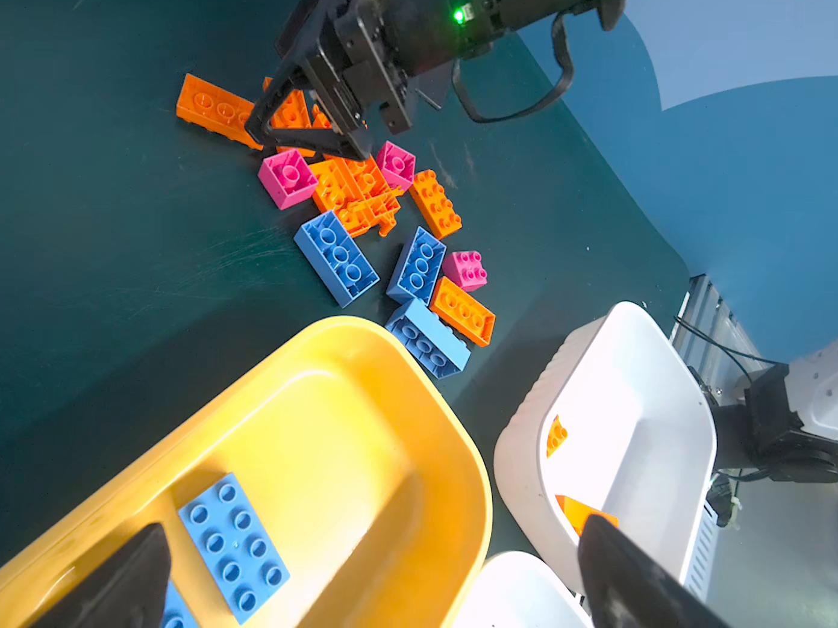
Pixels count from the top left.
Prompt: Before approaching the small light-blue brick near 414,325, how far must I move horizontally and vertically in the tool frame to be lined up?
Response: Right by 3.6 cm, down by 6.8 cm

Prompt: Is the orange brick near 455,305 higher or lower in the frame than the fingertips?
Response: Higher

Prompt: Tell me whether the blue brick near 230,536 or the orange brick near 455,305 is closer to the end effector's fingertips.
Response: The blue brick

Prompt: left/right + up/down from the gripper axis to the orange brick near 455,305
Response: Right by 7.6 cm, down by 7.6 cm

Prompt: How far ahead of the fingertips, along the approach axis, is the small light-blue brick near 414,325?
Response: 20.7 cm

